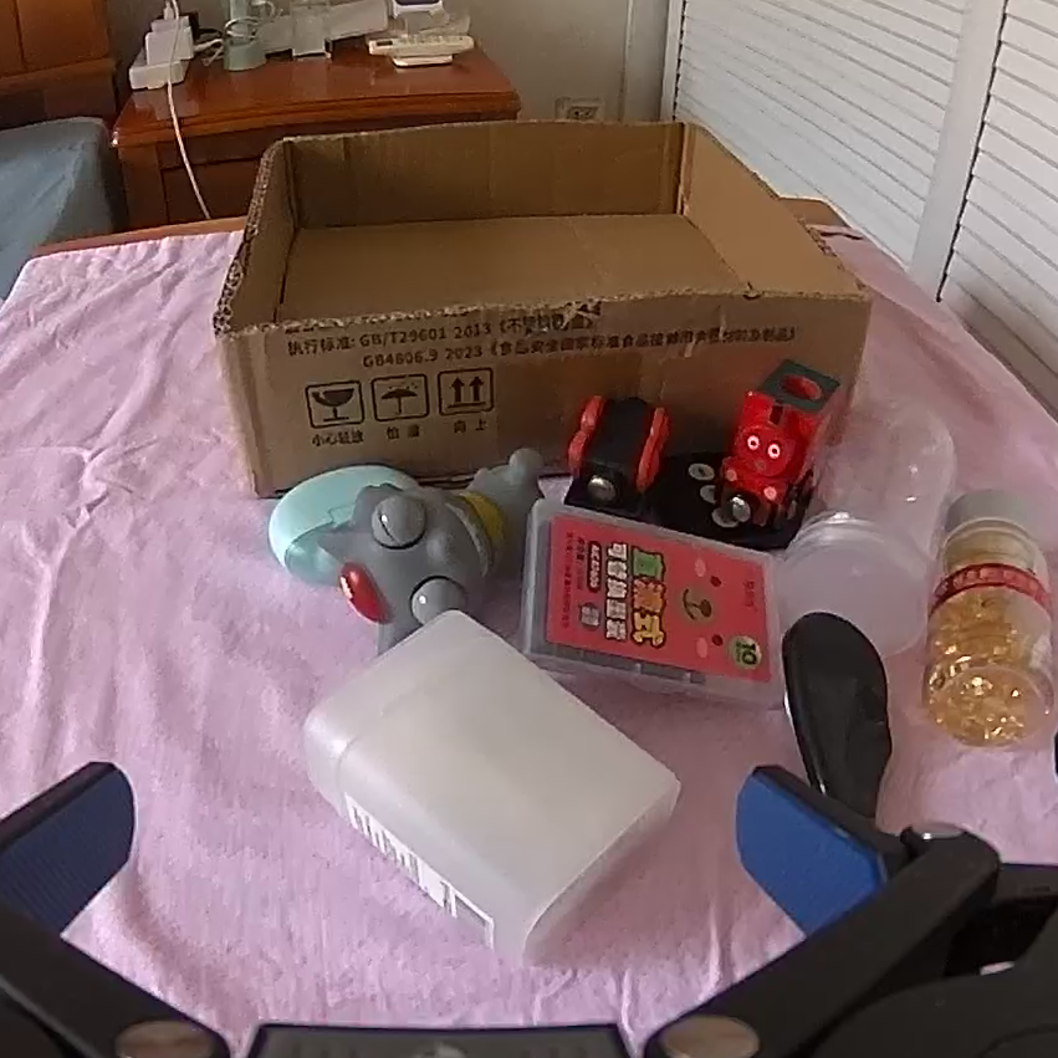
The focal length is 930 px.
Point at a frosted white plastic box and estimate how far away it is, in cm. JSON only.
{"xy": [506, 797], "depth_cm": 22.1}
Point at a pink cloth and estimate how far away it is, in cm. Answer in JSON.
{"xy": [77, 589], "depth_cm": 33.2}
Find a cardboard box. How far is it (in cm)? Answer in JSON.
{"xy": [464, 326], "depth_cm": 31.7}
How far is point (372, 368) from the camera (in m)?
0.325
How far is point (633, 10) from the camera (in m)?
1.268
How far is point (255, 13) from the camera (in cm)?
106.6
